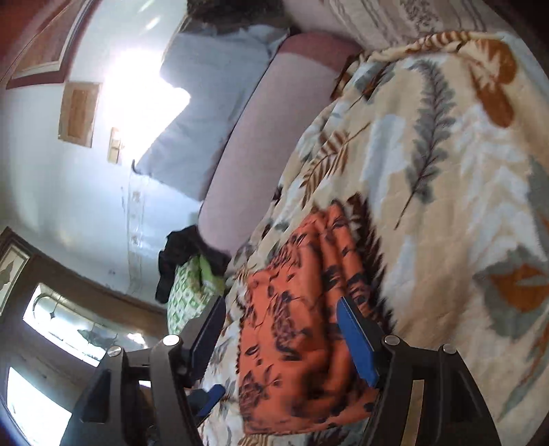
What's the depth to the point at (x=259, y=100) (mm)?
433 millimeters
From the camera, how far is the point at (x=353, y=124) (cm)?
29.2 centimeters
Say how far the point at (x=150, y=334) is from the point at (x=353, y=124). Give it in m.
1.507 meters
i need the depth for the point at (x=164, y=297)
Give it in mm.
766 millimeters
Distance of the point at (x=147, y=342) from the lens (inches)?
41.9 inches
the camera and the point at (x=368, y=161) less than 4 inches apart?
No
